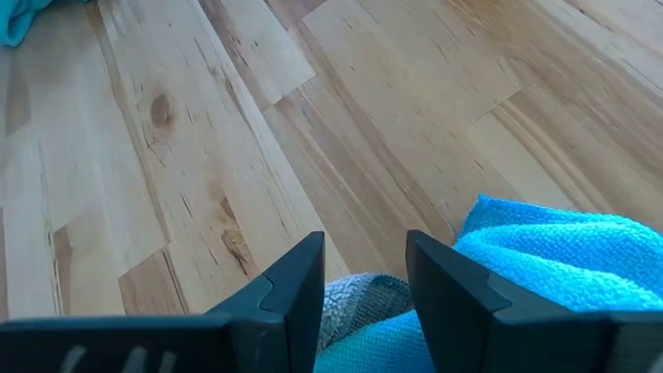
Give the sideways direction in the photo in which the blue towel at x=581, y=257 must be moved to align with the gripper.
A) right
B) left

B) left

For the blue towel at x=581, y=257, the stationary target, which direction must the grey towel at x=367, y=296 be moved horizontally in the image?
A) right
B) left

A) right

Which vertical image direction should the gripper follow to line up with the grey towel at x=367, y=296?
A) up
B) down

B) down

